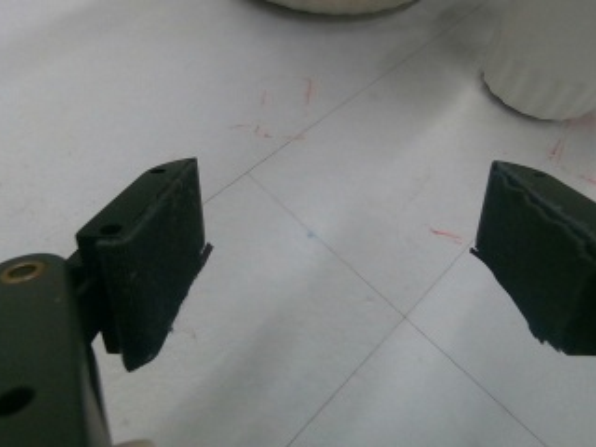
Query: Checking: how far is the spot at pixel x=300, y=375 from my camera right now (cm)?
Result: 14.1 cm
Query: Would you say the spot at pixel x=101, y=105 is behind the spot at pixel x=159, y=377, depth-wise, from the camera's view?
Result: yes
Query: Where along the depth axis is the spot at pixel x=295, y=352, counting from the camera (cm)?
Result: 14.5 cm
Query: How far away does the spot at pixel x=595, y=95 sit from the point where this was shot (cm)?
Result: 18.0 cm
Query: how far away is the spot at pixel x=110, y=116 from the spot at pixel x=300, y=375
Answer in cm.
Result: 15.2 cm
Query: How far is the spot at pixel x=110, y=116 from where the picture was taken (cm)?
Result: 20.1 cm
